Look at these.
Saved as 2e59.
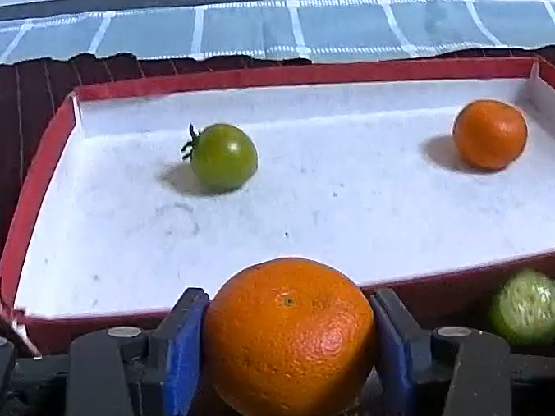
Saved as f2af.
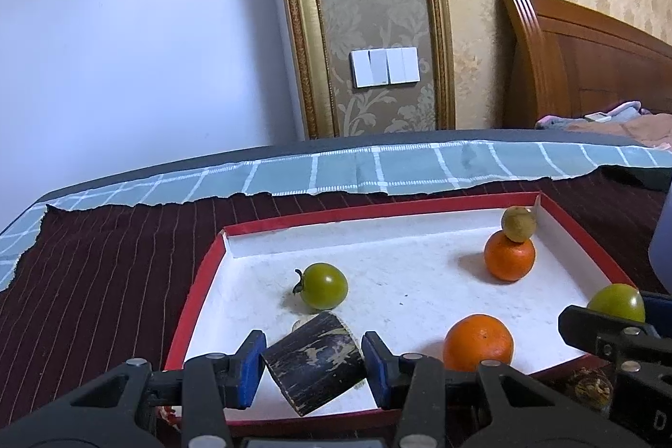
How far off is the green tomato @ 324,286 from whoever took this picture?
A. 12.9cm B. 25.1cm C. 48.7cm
B
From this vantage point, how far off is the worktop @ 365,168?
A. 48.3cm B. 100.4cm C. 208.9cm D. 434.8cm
A
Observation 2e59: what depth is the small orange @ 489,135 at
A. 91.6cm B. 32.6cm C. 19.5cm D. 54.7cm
B
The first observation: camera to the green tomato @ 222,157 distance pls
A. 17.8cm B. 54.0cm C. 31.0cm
C
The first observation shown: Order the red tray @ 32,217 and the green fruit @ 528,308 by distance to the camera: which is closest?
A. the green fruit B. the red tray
A
